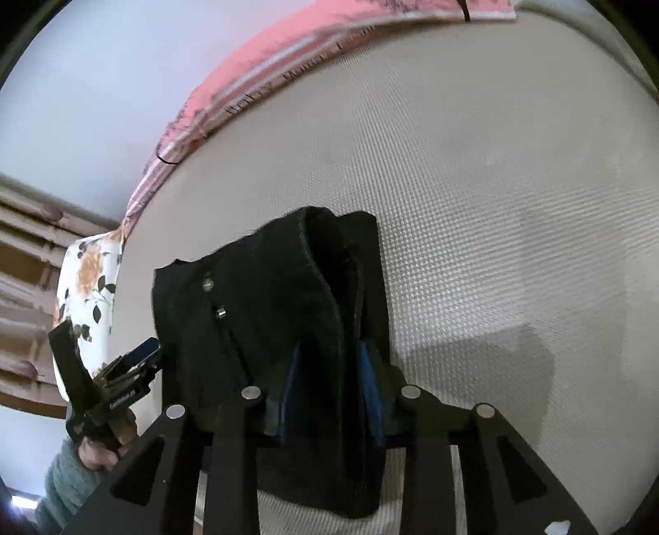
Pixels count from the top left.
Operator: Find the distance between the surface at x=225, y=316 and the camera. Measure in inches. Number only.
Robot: 6.8
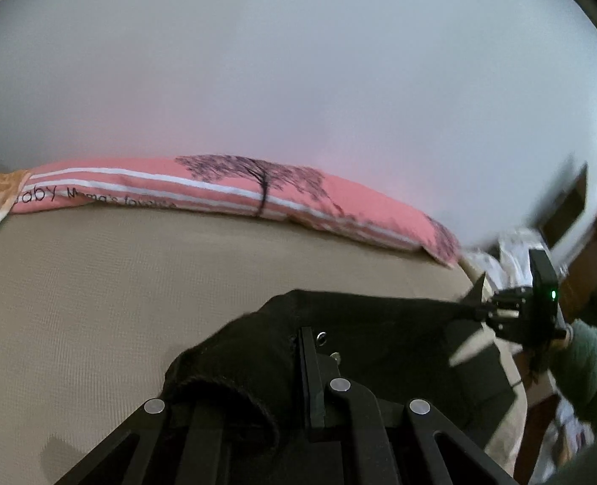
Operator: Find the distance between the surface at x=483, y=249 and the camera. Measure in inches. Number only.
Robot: 43.3
